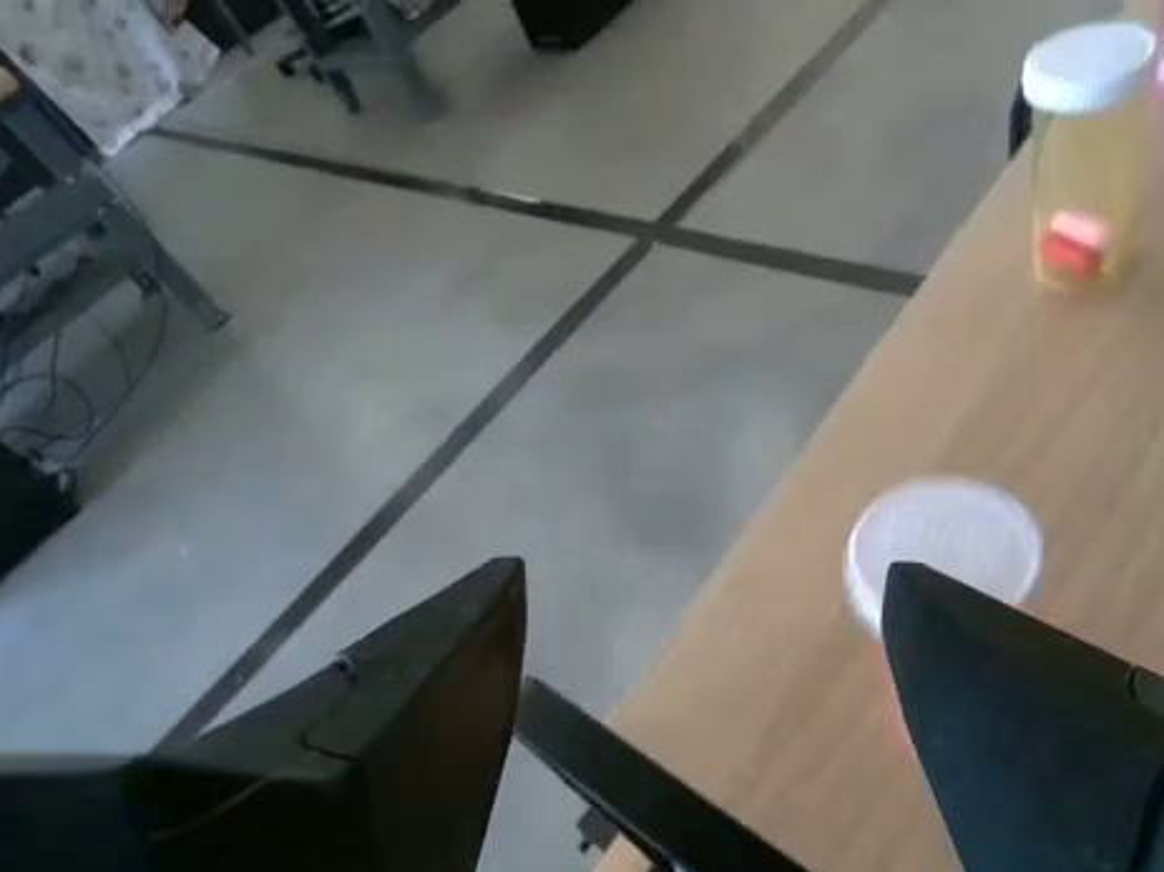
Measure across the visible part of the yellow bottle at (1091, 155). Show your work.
Real span: about 2.7 cm
Edge pixels: (1033, 150), (1143, 160)
Span in the image = sqrt((1143 - 1033)^2 + (160 - 150)^2) = 110 px
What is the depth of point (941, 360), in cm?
21.9
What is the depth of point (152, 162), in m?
3.925
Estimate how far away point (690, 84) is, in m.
2.575
